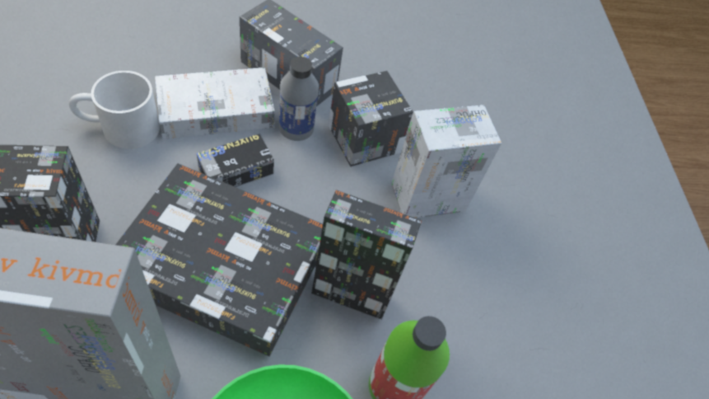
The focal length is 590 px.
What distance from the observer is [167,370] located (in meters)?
0.599

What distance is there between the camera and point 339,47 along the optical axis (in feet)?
2.887

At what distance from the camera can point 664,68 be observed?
2.121 m

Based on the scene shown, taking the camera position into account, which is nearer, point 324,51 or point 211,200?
point 211,200

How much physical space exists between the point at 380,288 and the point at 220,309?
186 mm

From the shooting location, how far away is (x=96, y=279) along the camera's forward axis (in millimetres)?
408

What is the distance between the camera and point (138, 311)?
462mm

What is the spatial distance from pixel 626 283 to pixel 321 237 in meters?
0.463

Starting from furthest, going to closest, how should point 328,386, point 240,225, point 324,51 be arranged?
point 324,51 > point 240,225 > point 328,386

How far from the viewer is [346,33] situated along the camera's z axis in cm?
104.0

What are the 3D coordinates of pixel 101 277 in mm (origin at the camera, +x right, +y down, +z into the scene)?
(-177, 55, 410)

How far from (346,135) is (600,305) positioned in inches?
16.60

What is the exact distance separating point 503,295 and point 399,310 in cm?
14.5

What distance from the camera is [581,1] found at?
3.891ft

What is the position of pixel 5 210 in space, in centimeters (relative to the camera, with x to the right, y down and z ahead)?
(-37.0, 1.2, 61.9)

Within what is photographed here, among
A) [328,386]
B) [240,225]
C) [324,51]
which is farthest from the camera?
[324,51]

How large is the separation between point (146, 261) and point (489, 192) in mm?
494

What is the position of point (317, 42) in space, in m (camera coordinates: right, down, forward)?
(-0.056, -0.235, 0.880)

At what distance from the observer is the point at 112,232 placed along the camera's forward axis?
30.04 inches

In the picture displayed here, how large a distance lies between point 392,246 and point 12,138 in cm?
58.3

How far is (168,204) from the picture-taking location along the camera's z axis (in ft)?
2.421

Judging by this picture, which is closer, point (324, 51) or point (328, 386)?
point (328, 386)
